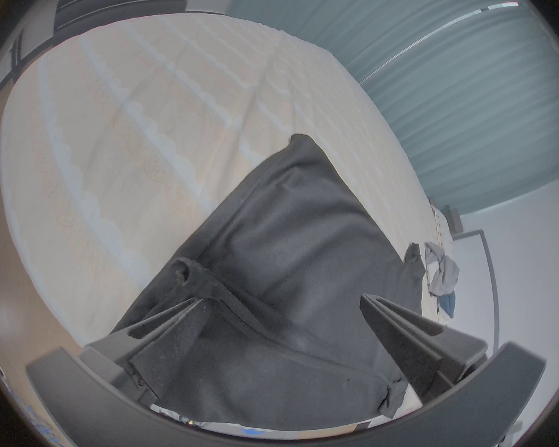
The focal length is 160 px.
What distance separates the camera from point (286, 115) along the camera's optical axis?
0.703 feet

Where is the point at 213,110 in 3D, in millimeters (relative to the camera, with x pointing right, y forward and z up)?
(-74, 149, 124)

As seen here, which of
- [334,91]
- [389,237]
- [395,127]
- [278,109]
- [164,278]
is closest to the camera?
[164,278]

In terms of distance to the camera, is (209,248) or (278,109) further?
(278,109)

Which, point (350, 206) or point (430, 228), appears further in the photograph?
point (430, 228)

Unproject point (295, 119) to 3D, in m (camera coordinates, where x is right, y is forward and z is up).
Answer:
(0.024, 0.225, 0.162)

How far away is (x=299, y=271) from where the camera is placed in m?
0.148

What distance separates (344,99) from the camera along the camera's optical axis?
41.6 centimetres

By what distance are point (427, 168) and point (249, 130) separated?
70.50 inches

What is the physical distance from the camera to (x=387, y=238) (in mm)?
287

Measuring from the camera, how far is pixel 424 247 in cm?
54.3

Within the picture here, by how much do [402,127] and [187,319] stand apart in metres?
1.706

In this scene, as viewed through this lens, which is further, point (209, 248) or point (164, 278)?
point (209, 248)

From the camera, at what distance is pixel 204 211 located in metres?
0.123

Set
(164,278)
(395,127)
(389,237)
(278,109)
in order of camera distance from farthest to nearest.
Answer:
(395,127)
(389,237)
(278,109)
(164,278)

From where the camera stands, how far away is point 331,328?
0.500 feet

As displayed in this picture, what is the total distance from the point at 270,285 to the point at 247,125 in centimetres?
17.4

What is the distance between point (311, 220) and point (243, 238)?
7.9 cm

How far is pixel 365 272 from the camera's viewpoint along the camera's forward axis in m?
0.218

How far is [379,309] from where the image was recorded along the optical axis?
0.230 ft

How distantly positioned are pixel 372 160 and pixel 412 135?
4.175 feet

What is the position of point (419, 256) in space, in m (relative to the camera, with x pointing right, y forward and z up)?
(0.431, 0.394, -0.104)

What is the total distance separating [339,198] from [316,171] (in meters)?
0.049
